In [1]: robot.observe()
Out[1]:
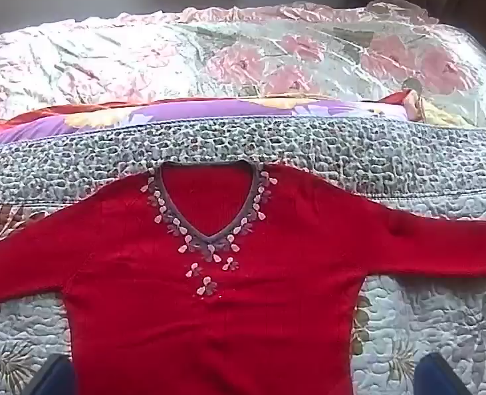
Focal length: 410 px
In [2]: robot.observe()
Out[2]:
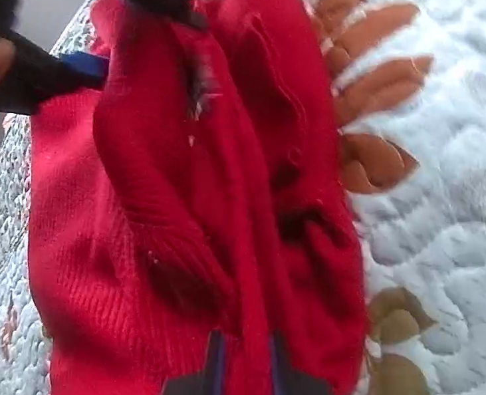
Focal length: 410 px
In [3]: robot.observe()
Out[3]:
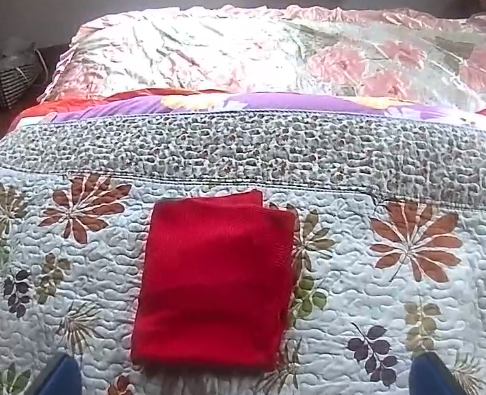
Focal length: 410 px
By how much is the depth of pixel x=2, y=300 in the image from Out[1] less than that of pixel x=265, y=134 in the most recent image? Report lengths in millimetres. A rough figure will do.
166 mm
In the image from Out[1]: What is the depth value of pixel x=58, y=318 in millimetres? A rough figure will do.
572 mm
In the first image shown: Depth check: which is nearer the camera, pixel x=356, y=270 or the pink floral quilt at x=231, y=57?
pixel x=356, y=270
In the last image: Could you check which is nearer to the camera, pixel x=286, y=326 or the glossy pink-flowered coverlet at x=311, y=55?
pixel x=286, y=326
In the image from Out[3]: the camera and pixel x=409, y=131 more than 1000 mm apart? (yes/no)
no
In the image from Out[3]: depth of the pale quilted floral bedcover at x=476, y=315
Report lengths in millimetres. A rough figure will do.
518 mm
